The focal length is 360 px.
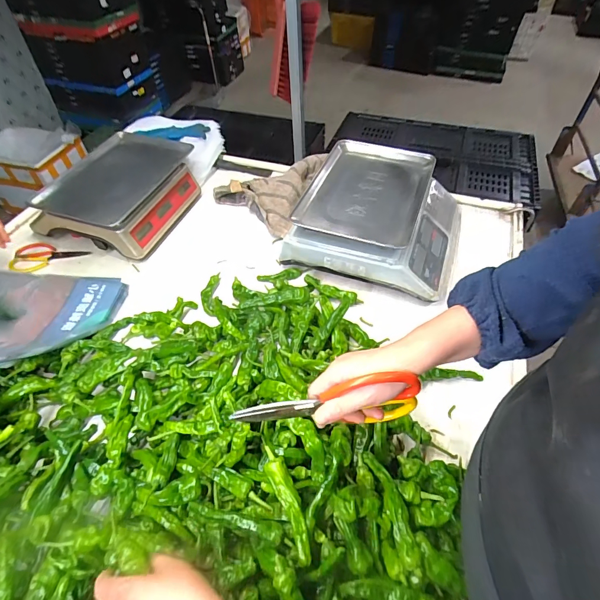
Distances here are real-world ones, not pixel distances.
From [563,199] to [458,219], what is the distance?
190.9 cm

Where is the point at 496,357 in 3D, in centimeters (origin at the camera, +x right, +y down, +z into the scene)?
(19.6, 5.8, 36.3)

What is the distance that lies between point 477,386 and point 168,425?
1.668 ft

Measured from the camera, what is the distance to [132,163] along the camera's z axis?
985mm

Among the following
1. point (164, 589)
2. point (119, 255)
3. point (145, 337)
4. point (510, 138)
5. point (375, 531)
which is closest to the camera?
point (164, 589)

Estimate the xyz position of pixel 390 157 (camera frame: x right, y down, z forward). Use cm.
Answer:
(22.3, -35.2, 89.7)

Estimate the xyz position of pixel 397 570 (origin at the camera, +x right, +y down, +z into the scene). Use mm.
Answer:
(110, 303, 407)

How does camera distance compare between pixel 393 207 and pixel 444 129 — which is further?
pixel 444 129

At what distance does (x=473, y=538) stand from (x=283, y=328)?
1.319 feet

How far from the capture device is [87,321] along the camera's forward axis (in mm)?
743

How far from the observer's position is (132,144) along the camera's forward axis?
3.349ft

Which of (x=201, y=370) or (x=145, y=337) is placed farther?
(x=145, y=337)

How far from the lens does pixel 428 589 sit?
0.417 metres

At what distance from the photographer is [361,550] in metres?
0.409

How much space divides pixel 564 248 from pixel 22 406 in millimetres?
800

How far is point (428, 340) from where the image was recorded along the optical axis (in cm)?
37.8

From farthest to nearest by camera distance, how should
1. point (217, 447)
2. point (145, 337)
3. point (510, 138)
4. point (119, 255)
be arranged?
1. point (510, 138)
2. point (119, 255)
3. point (145, 337)
4. point (217, 447)

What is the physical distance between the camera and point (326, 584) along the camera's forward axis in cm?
40.4

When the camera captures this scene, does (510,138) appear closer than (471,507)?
No

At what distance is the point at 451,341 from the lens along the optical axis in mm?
375

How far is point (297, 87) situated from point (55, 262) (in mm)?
739

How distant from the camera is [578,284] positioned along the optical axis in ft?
1.147

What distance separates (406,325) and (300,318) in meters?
0.217
